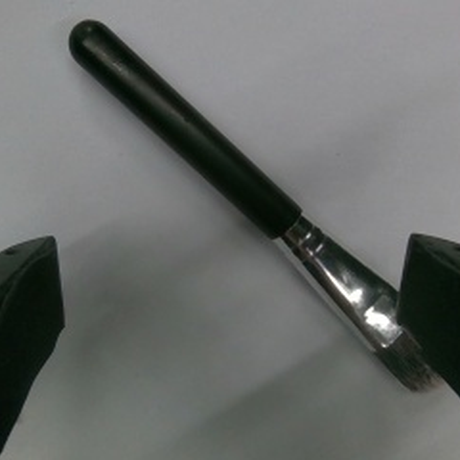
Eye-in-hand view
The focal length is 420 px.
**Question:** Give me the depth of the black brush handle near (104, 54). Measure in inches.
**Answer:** about 4.1 inches

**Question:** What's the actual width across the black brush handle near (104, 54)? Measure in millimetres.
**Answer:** about 11 millimetres

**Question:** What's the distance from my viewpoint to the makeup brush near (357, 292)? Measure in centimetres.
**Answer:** about 11.6 centimetres

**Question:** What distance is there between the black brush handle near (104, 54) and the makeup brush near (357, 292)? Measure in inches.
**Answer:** about 3.6 inches

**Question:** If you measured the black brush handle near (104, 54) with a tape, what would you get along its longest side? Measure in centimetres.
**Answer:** about 7.4 centimetres

